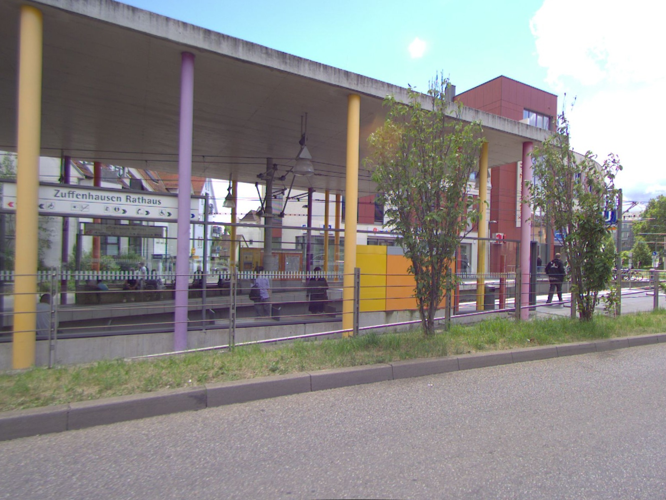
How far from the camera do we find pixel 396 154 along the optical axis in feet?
21.6

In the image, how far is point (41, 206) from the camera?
23.8 feet

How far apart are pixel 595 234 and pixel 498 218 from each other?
27284mm

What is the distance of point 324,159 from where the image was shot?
15.8 meters

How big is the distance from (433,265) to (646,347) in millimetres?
3932

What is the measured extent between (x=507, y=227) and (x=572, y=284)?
28170 mm

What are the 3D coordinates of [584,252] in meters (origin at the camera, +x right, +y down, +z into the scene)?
(5.03, 0.05, 7.88)

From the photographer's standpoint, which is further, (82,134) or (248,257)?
(248,257)

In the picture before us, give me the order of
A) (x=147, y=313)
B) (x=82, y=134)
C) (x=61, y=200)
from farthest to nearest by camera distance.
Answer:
(x=147, y=313) > (x=82, y=134) > (x=61, y=200)

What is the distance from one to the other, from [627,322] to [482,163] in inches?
227

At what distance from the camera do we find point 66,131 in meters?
14.4

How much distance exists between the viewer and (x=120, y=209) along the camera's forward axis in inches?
307

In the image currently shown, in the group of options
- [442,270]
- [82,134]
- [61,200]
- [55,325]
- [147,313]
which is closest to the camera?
[442,270]

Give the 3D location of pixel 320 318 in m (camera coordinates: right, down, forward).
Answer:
(-0.27, 1.51, 9.41)

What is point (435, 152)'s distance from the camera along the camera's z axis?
616 centimetres

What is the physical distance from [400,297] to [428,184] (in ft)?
16.2

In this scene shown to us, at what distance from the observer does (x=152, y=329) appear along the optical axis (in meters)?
16.0

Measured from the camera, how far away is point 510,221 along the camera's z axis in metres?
34.5

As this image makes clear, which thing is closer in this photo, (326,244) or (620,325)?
(620,325)

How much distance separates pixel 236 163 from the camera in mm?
17416

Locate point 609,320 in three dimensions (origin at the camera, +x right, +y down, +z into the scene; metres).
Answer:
(5.61, 1.36, 7.95)

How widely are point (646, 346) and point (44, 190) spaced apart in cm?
1057

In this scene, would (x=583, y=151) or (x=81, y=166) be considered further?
(x=81, y=166)
